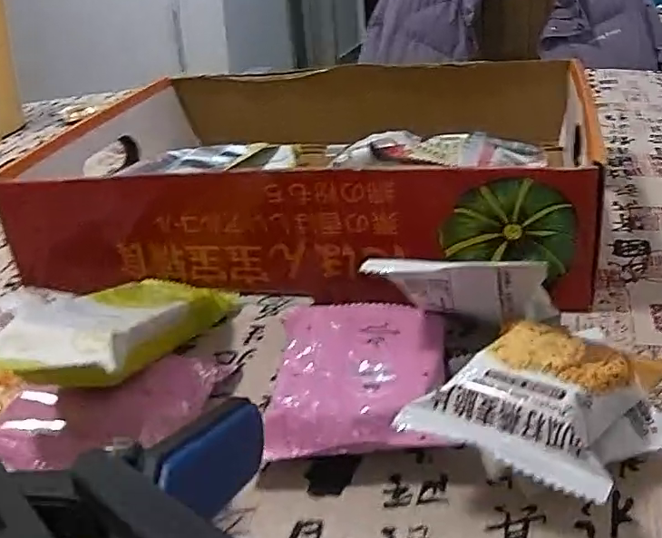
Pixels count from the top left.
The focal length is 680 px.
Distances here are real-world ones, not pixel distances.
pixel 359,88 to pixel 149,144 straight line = 17 centimetres
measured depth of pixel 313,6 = 397 centimetres
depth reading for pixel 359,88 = 50 centimetres
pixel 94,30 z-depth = 301 centimetres
